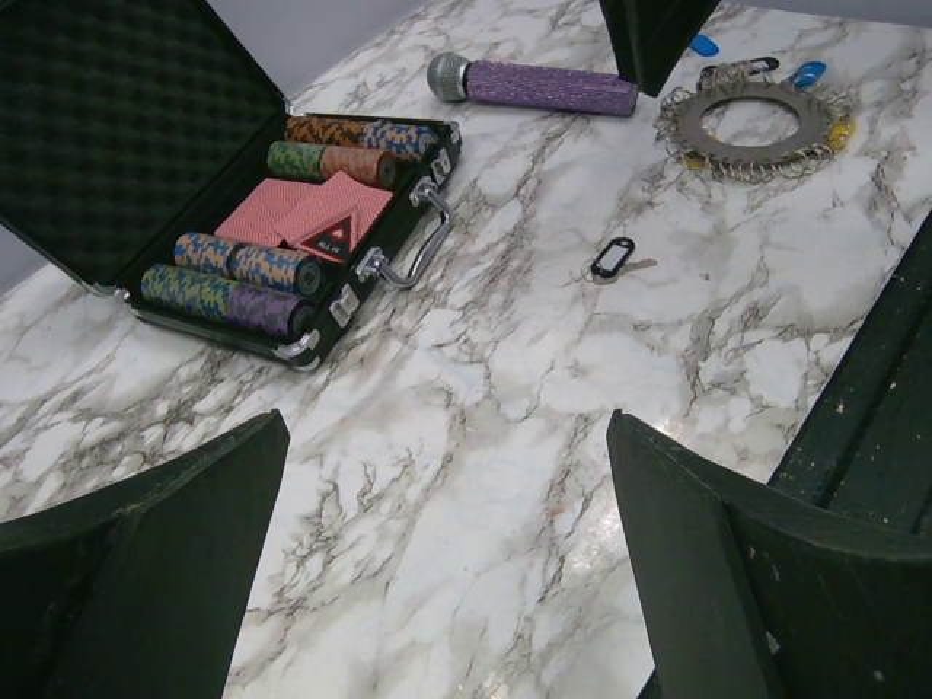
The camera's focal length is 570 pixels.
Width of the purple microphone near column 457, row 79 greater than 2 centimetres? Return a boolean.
True
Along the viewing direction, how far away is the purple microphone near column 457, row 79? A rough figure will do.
Roughly 63 centimetres.
